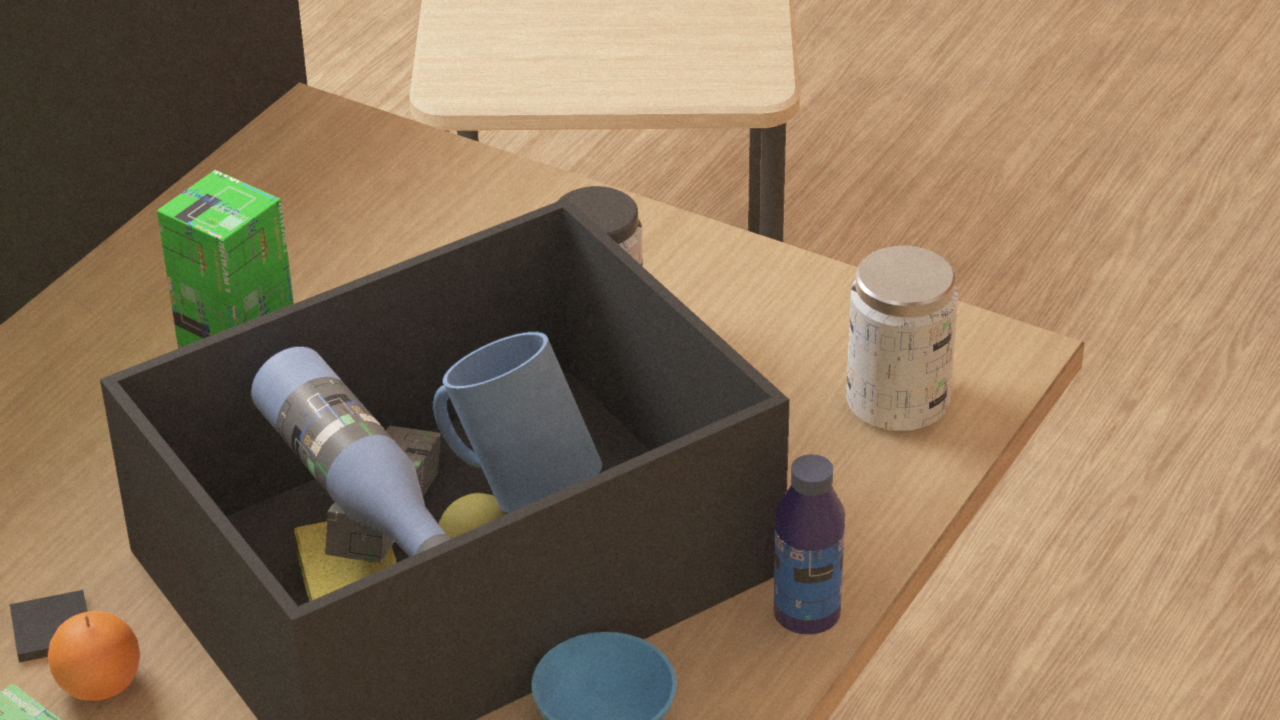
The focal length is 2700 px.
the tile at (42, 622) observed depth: 1.99 m
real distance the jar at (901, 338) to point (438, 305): 0.36 m
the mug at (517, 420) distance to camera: 1.94 m
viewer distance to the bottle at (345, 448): 1.91 m
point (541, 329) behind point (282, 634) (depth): 0.38 m
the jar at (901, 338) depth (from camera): 2.09 m
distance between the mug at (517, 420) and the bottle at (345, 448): 0.13 m
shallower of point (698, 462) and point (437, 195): point (698, 462)
